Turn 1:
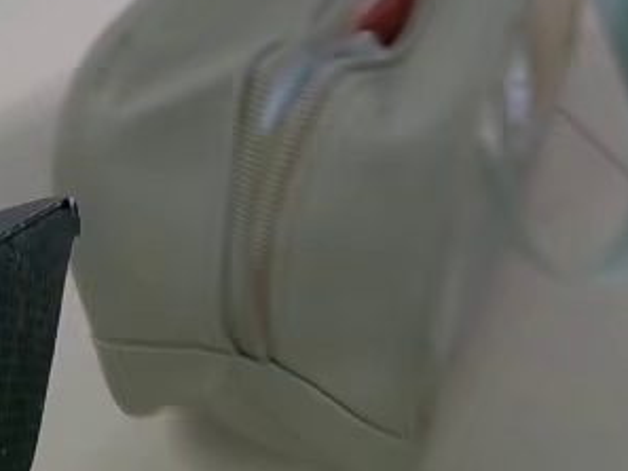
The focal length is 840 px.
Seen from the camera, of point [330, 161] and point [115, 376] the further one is point [115, 376].
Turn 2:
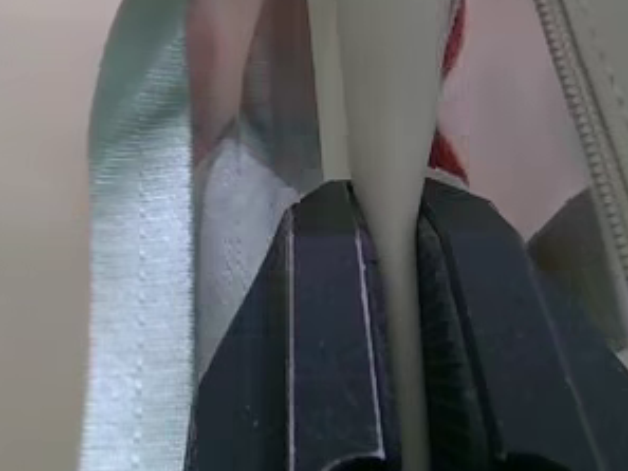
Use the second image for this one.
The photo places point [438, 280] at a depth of 0.071 m.
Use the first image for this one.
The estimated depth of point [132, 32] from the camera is 0.199 m.
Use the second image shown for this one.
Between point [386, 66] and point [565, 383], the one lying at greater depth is point [386, 66].
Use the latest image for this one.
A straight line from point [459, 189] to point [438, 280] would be 0.015 m long.
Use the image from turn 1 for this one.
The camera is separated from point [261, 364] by 0.207 m.
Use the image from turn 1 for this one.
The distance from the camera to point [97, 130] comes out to 0.189 m.
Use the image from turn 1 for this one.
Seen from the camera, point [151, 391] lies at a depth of 0.227 m.
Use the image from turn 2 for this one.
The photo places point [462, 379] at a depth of 0.064 m.
